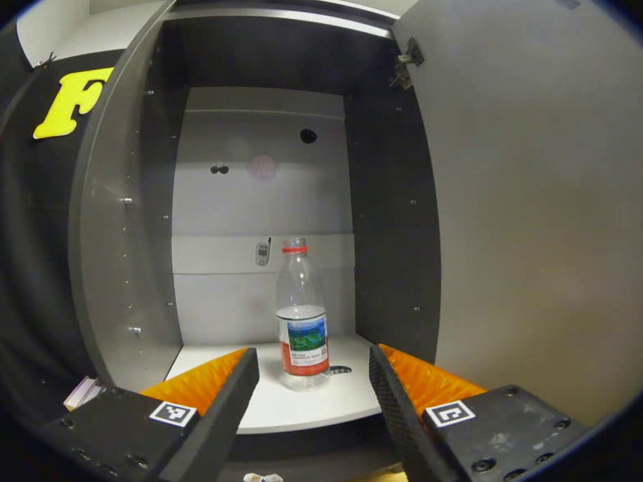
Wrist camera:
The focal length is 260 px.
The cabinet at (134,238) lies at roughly 259 mm from the camera.
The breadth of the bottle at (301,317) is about 58 mm.
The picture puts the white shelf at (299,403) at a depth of 252 mm.
